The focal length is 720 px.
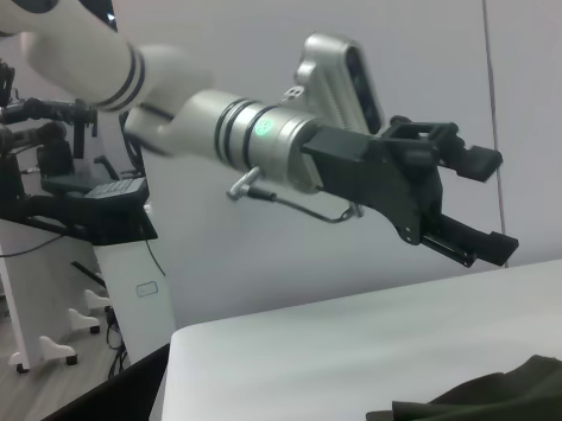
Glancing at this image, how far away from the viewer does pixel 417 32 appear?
2.647ft

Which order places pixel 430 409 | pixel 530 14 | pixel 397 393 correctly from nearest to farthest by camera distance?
pixel 430 409
pixel 397 393
pixel 530 14

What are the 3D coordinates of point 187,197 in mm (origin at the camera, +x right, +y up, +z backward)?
(-107, 15, -822)

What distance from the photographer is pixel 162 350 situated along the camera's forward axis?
2.563 feet

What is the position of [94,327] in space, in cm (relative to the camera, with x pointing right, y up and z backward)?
(-90.7, -57.3, -349.7)

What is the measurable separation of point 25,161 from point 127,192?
1.124ft

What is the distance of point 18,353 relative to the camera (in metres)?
3.093

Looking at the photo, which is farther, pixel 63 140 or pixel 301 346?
pixel 63 140

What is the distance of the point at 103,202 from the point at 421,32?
91.9 cm

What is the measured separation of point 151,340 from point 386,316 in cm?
100.0

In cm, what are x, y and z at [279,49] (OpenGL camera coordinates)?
(-0.1, 17.7, -80.1)

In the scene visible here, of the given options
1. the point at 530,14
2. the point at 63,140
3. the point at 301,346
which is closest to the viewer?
the point at 301,346

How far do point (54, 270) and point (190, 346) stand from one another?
9.466ft

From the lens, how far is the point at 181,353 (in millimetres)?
701

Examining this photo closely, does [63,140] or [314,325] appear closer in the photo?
[314,325]

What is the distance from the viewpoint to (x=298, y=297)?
845mm

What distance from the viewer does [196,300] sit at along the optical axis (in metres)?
0.842

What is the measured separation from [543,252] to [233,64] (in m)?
0.423

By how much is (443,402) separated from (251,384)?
6.81 inches

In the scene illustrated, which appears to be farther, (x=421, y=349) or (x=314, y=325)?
(x=314, y=325)

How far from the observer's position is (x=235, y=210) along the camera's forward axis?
2.715 feet

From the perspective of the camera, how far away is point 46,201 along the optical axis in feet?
5.055

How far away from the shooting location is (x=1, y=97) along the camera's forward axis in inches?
59.99
